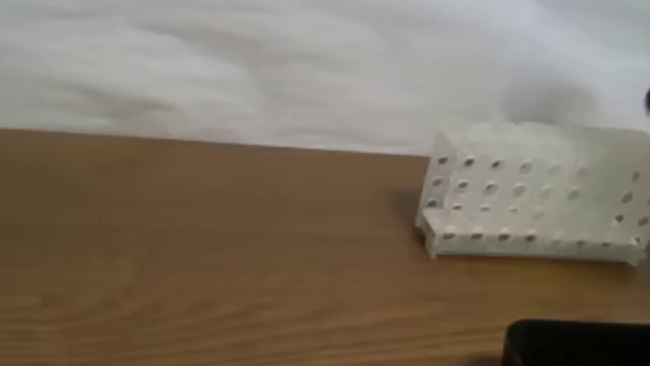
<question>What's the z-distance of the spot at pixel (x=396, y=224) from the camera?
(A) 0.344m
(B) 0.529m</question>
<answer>B</answer>
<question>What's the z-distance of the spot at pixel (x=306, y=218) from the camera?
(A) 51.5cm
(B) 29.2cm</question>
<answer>A</answer>
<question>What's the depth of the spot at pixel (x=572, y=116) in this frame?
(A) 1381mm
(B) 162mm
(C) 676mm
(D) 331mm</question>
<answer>C</answer>
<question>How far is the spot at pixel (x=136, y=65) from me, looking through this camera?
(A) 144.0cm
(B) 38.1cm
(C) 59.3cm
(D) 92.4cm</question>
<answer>C</answer>
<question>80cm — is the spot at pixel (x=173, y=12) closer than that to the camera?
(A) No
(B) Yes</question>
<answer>B</answer>
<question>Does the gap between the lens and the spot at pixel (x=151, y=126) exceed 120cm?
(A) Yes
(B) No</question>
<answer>B</answer>
